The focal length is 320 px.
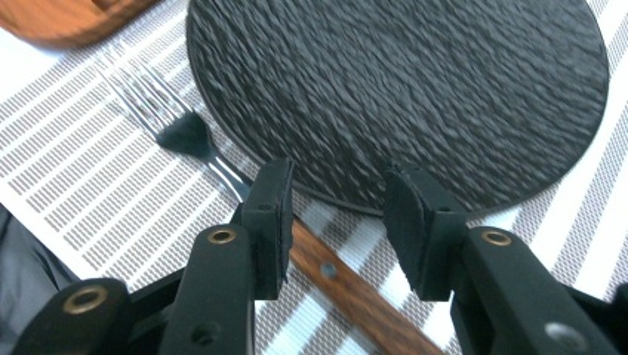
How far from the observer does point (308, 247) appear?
0.139 meters

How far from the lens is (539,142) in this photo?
0.151 m

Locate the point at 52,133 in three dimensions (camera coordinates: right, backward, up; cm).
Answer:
(-12.5, -15.3, 2.1)

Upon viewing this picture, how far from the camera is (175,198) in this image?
0.147 m

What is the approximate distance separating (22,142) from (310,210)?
139mm

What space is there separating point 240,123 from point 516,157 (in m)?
0.124

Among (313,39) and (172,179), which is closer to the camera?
(172,179)

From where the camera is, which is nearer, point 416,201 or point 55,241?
point 416,201

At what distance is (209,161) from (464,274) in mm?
119

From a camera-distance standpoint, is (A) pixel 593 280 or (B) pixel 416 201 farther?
(A) pixel 593 280

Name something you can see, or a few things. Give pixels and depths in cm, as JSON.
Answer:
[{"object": "tines", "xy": [134, 95], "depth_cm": 16.3}, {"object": "handle", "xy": [333, 272], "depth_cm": 13.6}, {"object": "plate", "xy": [400, 89], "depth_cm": 16.3}]

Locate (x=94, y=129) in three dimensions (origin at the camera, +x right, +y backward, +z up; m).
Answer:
(-0.106, -0.155, 0.023)

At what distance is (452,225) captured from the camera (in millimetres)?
73

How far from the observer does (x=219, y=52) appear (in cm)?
15.1

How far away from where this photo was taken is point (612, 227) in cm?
15.7

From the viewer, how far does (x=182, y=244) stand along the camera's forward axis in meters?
0.140

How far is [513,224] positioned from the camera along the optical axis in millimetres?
154

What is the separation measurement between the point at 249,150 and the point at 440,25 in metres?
0.132
